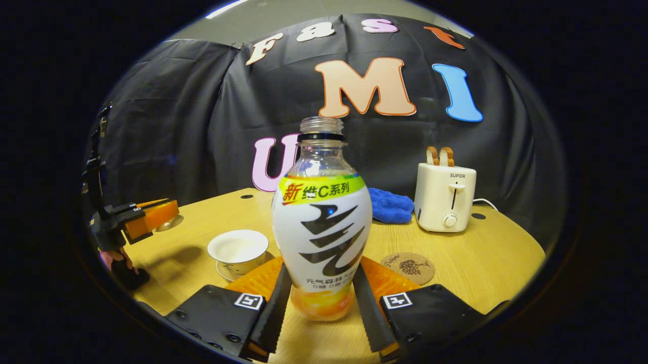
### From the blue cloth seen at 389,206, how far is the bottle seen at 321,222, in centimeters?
Looks like 40.7 cm.

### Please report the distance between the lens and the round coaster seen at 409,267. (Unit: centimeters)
It's roughly 21.8 cm from the lens.

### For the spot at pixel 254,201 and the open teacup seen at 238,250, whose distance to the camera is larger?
The spot at pixel 254,201 is farther.

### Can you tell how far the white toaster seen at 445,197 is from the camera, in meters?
Close to 0.304 m.

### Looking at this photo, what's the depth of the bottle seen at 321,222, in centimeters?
Roughly 7.9 cm from the viewpoint.

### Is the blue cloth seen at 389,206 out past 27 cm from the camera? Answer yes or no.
yes

